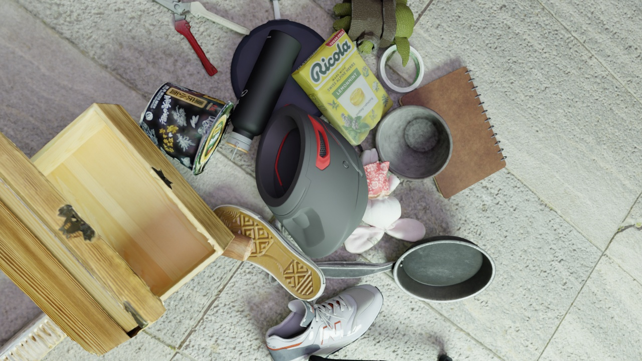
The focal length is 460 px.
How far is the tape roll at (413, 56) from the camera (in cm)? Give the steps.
Edges: (396, 45), (396, 92)
Real size across the view ≈ 9.3 cm
Apparent size = 92 − 45 = 47 px
Distance = focal length × real size ÷ apparent size = 460 × 9.3 ÷ 47 = 91.0 cm
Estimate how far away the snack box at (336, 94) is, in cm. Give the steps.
Edges: (314, 51), (375, 126)
Real size across the view ≈ 17.6 cm
Apparent size = √((375 − 314)² + (126 − 51)²) = 97 px
Distance = focal length × real size ÷ apparent size = 460 × 17.6 ÷ 97 = 83.5 cm
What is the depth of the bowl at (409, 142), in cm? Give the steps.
Edges: (375, 142), (452, 142)
Real size across the view ≈ 14.7 cm
Apparent size = 452 − 375 = 77 px
Distance = focal length × real size ÷ apparent size = 460 × 14.7 ÷ 77 = 87.8 cm
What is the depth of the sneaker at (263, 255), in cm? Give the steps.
Edges: (218, 206), (320, 296)
Real size across the view ≈ 24.3 cm
Apparent size = √((320 − 218)² + (296 − 206)²) = 136 px
Distance = focal length × real size ÷ apparent size = 460 × 24.3 ÷ 136 = 82.2 cm
